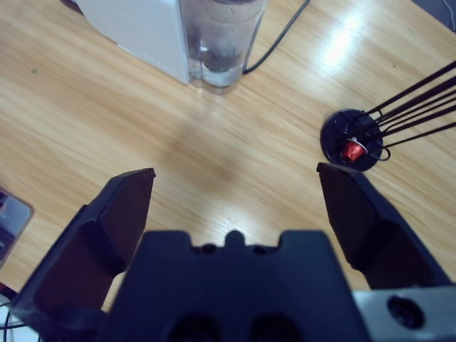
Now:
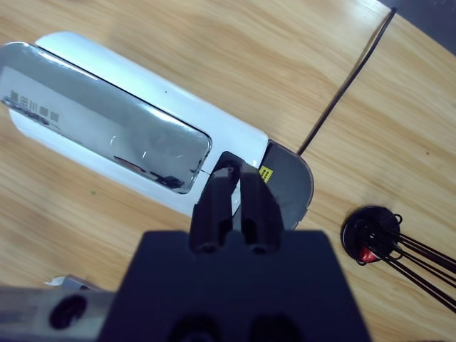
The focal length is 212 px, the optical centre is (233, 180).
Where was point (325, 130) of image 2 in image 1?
[295, 32]
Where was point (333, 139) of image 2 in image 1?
[304, 41]
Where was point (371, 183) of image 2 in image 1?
[345, 88]
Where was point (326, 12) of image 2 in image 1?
out of view
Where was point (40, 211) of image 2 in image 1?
out of view
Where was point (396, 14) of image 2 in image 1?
out of view
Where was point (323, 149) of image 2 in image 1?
[293, 48]
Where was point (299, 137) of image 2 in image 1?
[270, 35]
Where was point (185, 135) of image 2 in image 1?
out of view
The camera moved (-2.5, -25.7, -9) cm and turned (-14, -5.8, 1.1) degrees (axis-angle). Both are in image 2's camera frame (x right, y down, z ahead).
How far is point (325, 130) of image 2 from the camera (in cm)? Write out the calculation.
Match in image 1: (295, 32)
Lens distortion: small
Without the rotation = (295, 32) rotated by (14, 5.8, -1.1) degrees = (334, -75)
Shift in y = -75 − 130 = -205 px
Pixels from centre = -75 − 180 = -255 px
Depth = (focal length × move down − pixels from centre × move ahead) / shift = (212 × (-25.7) − (-255) × (-9)) / (-205) = (-5448.4 − 2295) / (-205) = -7743.4 / (-205) = 37.8 cm
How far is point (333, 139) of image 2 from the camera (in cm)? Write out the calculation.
Match in image 1: (304, 41)
Lens distortion: small
Without the rotation = (304, 41) rotated by (14, 5.8, -1.1) degrees = (346, -61)
Shift in y = -61 − 139 = -200 px
Pixels from centre = -61 − 180 = -241 px
Depth = (focal length × move down − pixels from centre × move ahead) / shift = (212 × (-25.7) − (-241) × (-9)) / (-200) = (-5448.4 − 2169) / (-200) = -7617.4 / (-200) = 38.1 cm
